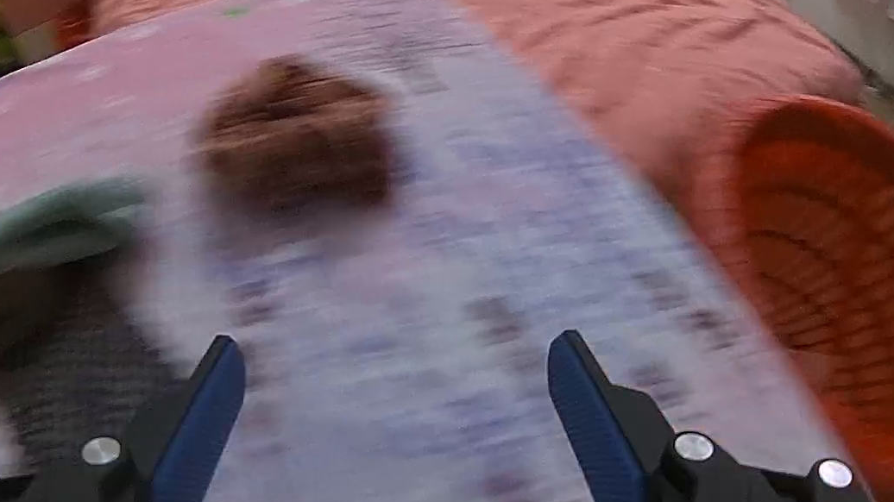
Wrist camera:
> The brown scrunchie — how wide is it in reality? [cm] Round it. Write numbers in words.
Seven centimetres.
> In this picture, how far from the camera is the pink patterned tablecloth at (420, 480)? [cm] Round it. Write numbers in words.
Fourteen centimetres.
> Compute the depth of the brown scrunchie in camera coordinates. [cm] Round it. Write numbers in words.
Nineteen centimetres.
